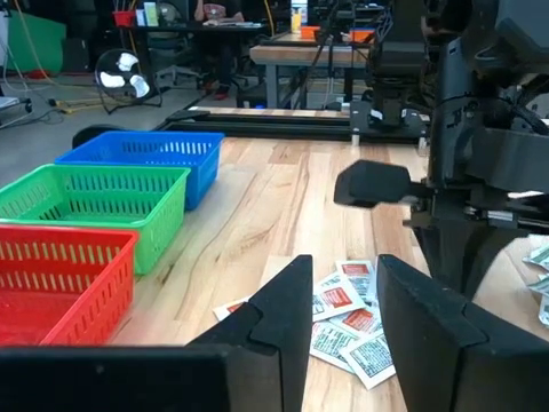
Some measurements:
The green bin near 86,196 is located 14.6 inches from the end effector's fingertips.
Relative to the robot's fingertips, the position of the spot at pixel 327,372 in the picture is lower.
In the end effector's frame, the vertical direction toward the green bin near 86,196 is down.
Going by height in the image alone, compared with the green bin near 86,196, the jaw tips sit lower.
